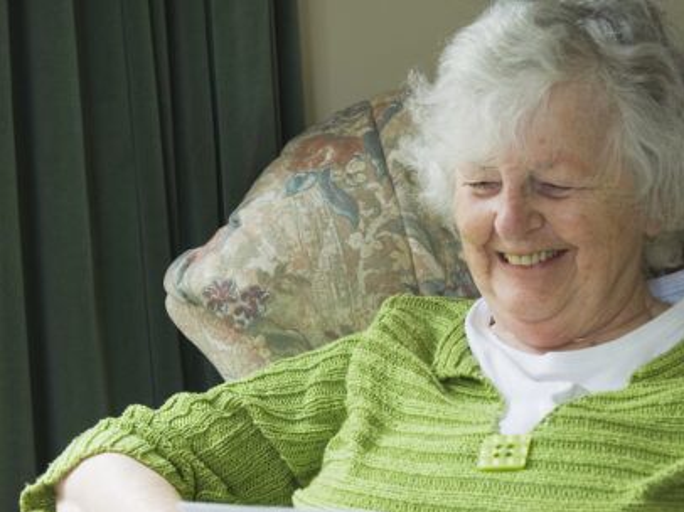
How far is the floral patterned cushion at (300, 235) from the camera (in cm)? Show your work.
Endpoints: (168, 316), (432, 217)
True size: about 22.6 cm
Apparent size = sqrt((432 - 168)^2 + (316 - 217)^2) = 282 px
Focal length: about 2790 px
Distance = focal length * true size / apparent size = 2790 * 22.6 / 282 = 223.6 cm
